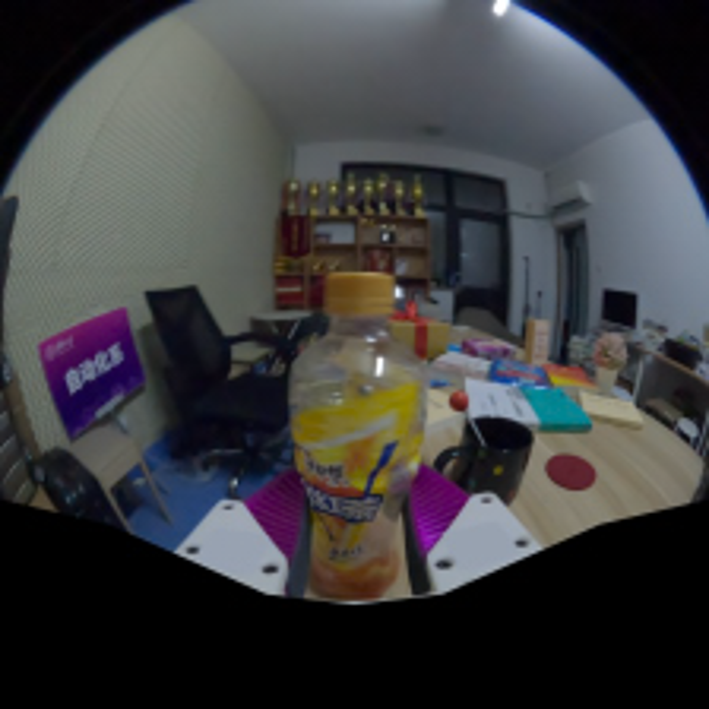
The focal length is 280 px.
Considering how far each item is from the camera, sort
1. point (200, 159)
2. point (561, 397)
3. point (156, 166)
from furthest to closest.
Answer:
1. point (200, 159)
2. point (156, 166)
3. point (561, 397)

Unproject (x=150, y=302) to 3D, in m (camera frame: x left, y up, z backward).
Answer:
(0.894, 0.223, -0.948)

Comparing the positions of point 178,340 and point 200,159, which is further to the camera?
point 200,159

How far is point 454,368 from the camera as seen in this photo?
0.709m

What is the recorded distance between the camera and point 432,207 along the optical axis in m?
3.061

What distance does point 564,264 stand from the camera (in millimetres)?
2895

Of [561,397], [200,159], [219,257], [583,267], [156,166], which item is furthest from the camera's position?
[583,267]

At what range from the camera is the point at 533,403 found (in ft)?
1.532

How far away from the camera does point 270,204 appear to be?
8.493ft

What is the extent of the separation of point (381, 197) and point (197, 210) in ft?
7.123

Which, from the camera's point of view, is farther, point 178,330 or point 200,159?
point 200,159

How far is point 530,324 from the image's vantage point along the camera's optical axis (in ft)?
2.607

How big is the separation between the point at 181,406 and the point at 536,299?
4.052 m

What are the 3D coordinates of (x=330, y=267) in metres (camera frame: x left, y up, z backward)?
(0.275, 0.977, -3.042)

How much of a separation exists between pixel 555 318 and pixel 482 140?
8.779 ft

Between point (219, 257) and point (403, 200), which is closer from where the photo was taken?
point (219, 257)

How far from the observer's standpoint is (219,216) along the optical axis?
1.727 meters

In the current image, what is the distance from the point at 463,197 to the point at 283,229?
2.327 m

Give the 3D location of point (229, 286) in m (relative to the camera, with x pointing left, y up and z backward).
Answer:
(1.013, 0.541, -2.035)

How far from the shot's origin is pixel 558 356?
3192mm

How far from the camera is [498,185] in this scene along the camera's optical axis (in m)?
2.905

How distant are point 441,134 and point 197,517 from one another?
4.228m

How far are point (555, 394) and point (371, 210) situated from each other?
3013 millimetres
